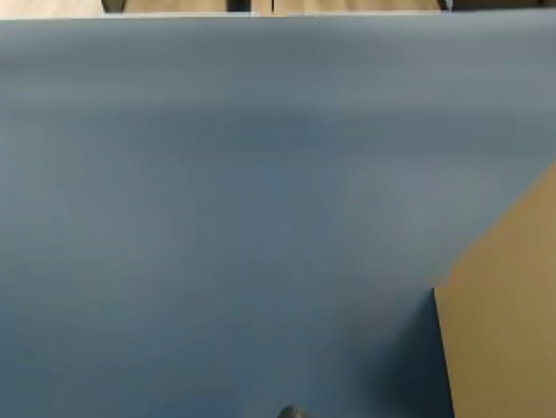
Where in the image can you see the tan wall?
(539, 346)

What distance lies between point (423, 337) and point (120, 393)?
0.173 meters

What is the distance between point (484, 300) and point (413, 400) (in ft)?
0.213

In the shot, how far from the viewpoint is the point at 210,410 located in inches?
8.24

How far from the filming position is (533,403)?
0.550ft

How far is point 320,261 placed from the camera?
10.42 inches

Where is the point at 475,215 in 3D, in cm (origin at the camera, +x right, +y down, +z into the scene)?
(12.6, 0.7, 29.1)

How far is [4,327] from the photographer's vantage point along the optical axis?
0.224m

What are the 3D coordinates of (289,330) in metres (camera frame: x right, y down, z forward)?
(0.007, 0.071, 0.238)

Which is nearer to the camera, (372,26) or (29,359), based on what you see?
(29,359)

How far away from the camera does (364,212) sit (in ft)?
0.941

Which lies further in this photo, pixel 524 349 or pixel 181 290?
pixel 181 290

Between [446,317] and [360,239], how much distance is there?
0.067 m

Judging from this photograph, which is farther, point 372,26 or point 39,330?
point 372,26

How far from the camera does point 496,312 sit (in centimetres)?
19.7

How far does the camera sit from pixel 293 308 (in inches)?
9.67

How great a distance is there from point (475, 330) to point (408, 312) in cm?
4.4

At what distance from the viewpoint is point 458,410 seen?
21.8cm
